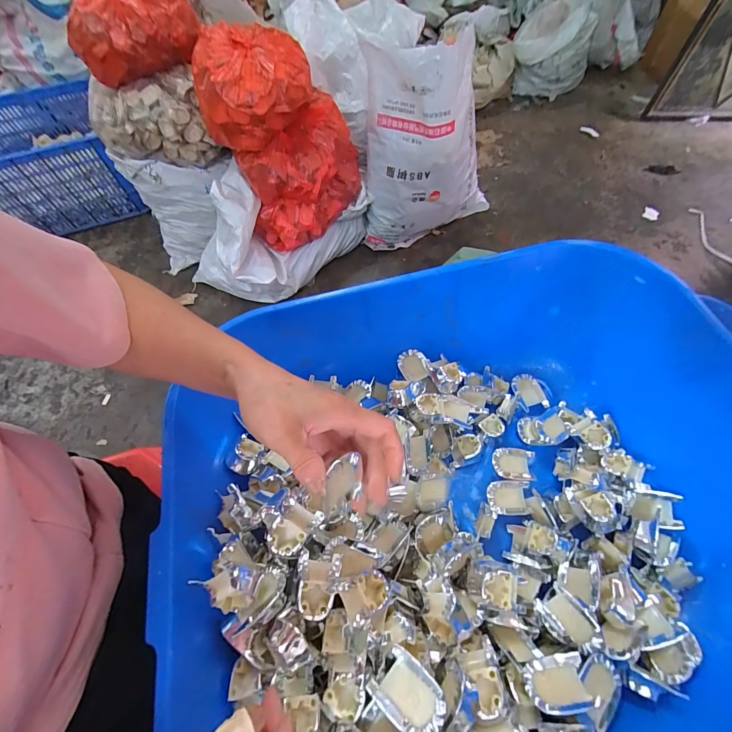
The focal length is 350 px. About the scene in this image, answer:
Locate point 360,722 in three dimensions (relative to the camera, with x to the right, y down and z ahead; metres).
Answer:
(-0.004, 0.278, 0.270)

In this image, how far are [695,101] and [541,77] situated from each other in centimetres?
69.1

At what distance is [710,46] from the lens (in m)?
1.409

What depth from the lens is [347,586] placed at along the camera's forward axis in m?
0.290

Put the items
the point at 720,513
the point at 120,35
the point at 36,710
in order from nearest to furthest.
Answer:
the point at 36,710, the point at 720,513, the point at 120,35

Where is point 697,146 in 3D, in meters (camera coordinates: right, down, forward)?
(1.468, -0.972, 1.535)

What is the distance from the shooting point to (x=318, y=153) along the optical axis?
100.1cm

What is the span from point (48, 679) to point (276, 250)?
3.528 ft

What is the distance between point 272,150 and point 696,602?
1.188 m

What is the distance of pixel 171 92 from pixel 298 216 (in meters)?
0.437

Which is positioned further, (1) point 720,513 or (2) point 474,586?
(1) point 720,513

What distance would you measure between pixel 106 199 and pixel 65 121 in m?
0.392

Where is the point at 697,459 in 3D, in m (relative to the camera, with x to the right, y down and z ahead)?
(0.401, 0.113, 0.419)

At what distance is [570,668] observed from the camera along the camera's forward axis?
0.994 ft

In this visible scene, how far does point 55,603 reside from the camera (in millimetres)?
233

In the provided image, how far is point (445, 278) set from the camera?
433 millimetres

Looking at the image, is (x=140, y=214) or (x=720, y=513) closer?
(x=720, y=513)

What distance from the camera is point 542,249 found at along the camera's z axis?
0.436 m

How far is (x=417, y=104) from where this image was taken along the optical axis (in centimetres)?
92.2

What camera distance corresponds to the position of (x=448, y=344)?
50.2 centimetres

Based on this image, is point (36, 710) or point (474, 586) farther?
point (474, 586)

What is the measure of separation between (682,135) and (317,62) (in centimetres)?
165.7

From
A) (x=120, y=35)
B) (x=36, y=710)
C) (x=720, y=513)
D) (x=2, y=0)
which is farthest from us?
(x=2, y=0)
